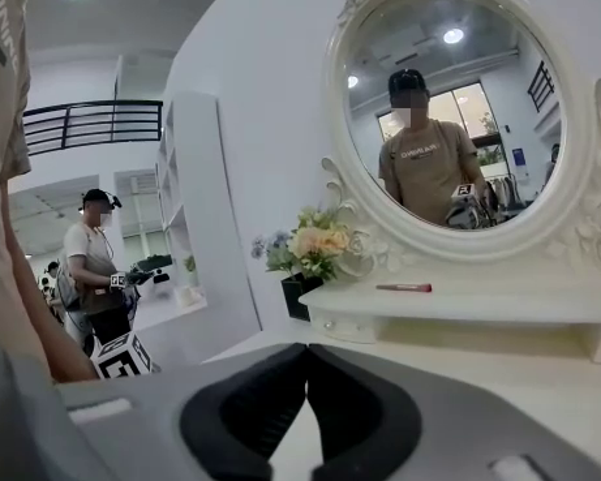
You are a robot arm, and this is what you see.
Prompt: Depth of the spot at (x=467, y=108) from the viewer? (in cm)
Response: 27.8 cm

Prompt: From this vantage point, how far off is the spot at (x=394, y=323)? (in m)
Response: 0.374 m

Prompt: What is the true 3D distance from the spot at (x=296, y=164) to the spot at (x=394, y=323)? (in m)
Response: 0.533 m

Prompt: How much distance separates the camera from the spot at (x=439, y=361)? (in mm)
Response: 254 mm

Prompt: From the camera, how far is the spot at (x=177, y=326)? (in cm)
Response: 80.6 cm

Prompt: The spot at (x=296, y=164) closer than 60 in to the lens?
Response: Yes

